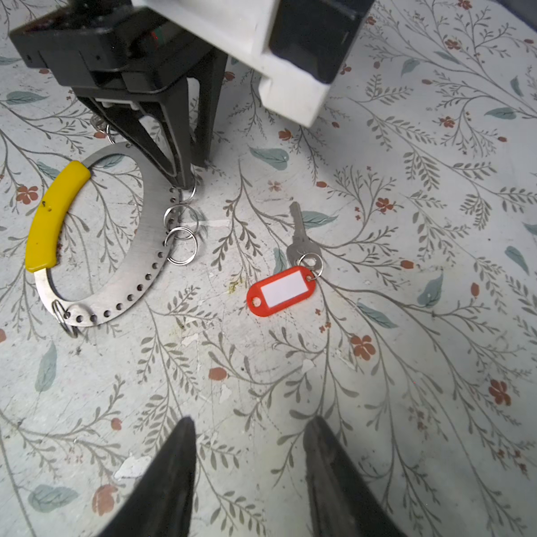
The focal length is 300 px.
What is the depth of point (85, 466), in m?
0.16
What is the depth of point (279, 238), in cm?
21.8
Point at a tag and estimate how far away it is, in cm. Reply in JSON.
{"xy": [279, 291], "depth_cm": 20.1}
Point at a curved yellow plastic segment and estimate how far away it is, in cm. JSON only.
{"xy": [40, 254], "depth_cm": 19.5}
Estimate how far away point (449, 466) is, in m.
0.17
